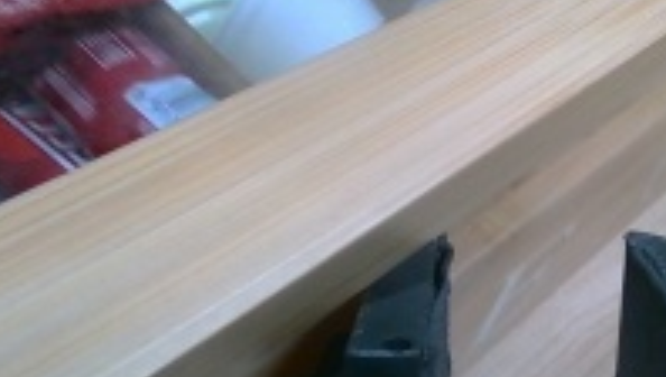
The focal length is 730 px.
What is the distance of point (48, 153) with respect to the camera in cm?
13.0

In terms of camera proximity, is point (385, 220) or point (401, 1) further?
point (401, 1)

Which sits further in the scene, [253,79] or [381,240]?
[253,79]

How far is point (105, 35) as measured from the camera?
0.130 metres

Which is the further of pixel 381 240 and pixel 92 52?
pixel 92 52

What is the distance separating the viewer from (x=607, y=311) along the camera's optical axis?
0.629ft

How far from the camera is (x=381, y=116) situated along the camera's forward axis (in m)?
0.092

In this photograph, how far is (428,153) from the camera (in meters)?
0.088

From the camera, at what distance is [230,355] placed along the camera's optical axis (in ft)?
0.246

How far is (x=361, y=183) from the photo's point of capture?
0.084 m

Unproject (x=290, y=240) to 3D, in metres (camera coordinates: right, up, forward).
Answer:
(-0.004, -0.006, 0.078)

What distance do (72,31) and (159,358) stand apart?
0.073 metres

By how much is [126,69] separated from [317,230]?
61 millimetres

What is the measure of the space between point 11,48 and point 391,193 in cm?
6.9

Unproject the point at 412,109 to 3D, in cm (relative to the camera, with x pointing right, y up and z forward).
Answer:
(1.0, 1.0, 9.3)

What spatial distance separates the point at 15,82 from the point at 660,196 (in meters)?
0.177

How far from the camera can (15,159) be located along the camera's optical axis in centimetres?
13.0

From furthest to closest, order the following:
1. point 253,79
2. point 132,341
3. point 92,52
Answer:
point 253,79
point 92,52
point 132,341

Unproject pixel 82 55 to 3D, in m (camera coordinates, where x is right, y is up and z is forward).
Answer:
(-0.039, 0.021, 0.128)

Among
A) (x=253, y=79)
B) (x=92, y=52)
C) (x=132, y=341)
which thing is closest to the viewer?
(x=132, y=341)

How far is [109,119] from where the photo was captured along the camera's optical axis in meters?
0.121
